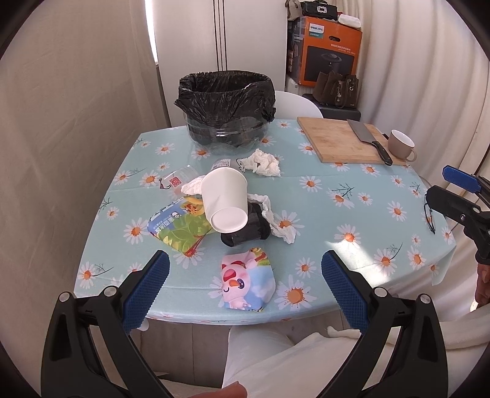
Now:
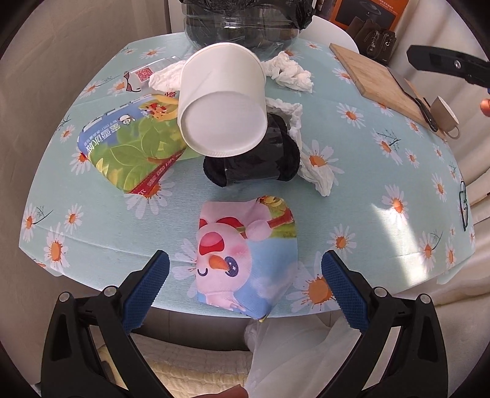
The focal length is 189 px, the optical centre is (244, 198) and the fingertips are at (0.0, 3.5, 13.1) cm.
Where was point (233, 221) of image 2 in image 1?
[239, 262]
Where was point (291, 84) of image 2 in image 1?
[266, 173]
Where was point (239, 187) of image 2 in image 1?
[240, 246]
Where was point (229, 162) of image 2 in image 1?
[233, 234]
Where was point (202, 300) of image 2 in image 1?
[227, 306]
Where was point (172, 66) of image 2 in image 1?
[194, 180]
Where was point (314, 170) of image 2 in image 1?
[282, 229]
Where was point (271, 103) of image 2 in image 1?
[251, 197]
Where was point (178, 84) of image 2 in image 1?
[199, 191]
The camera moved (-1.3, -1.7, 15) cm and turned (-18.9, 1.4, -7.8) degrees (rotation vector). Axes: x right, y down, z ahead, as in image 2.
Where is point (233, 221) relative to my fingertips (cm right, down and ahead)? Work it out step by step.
Same point in image 1: (239, 262)
Lens distortion: too large to triangulate
Depth by eye ≈ 14.0 cm
Right of the camera = (x - centre x) × depth / focal length = (233 - 244) × 14.0 / 189 = -0.8 cm
Down from the camera = (y - centre y) × depth / focal length = (221 - 198) × 14.0 / 189 = 1.7 cm
From the fingertips = (right, down, depth) - fingertips = (-0.8, 1.7, 14.0) - (0.0, 3.5, 13.1) = (-0.8, -1.8, 0.9) cm
If I closed now, would that point be between the fingertips? maybe
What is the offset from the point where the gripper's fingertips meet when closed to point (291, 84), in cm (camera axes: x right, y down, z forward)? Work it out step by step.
Same point in image 1: (266, 173)
Lens distortion: too large to triangulate
Depth by eye ≈ 23.9 cm
Right of the camera ≈ 7.0 cm
Down from the camera ≈ -17.1 cm
From the fingertips = (right, down, depth) - fingertips = (7.0, -17.1, 23.9) - (0.0, 3.5, 13.1) = (7.0, -20.6, 10.8) cm
If I closed now, would that point be between the fingertips? no
